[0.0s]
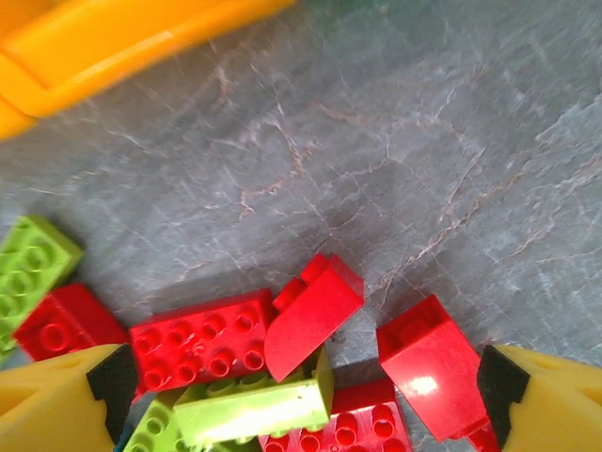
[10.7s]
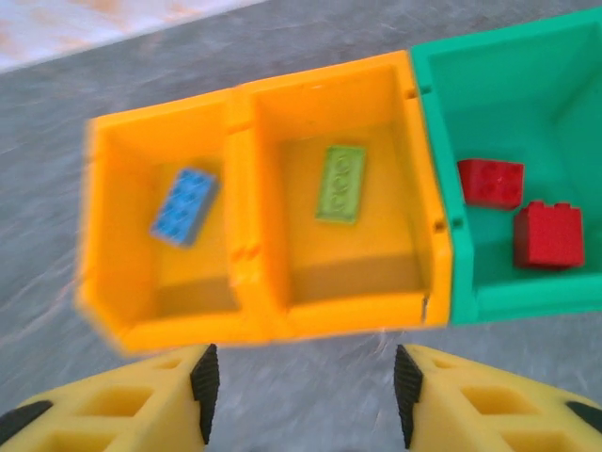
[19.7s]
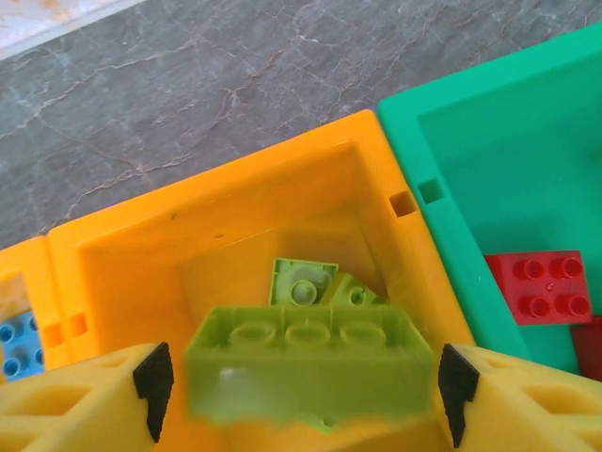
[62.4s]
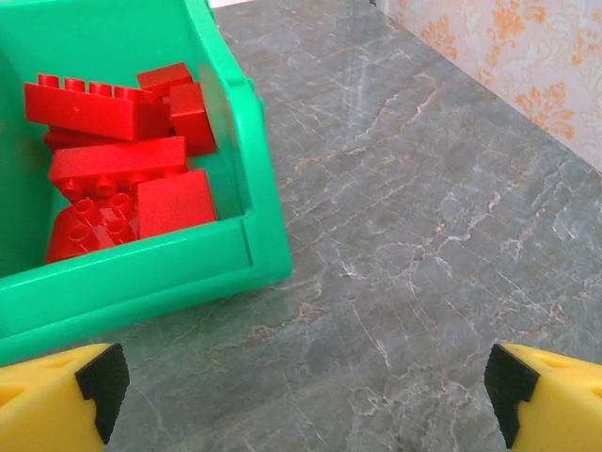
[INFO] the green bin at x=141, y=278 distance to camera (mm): 127
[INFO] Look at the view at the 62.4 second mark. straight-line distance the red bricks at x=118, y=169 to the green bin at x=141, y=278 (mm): 72
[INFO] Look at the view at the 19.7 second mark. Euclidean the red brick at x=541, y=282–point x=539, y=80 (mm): 88
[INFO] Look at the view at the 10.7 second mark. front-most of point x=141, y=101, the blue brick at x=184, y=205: blue brick at x=184, y=205
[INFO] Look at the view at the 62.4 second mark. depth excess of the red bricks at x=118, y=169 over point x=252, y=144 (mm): 47
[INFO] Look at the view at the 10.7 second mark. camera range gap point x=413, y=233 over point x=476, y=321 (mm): 49
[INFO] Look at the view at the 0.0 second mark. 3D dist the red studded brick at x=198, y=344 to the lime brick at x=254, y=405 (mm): 37
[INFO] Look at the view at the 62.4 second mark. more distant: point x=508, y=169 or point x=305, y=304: point x=508, y=169
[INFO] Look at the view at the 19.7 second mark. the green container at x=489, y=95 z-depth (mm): 124
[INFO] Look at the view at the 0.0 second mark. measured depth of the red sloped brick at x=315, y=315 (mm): 141
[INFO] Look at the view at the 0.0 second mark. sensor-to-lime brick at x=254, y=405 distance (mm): 148
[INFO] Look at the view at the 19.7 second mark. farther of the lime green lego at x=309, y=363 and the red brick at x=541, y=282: red brick
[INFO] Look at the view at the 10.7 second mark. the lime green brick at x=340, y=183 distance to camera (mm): 301
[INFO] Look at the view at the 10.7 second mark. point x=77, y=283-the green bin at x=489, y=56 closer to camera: green bin at x=489, y=56
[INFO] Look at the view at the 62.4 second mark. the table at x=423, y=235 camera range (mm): 192
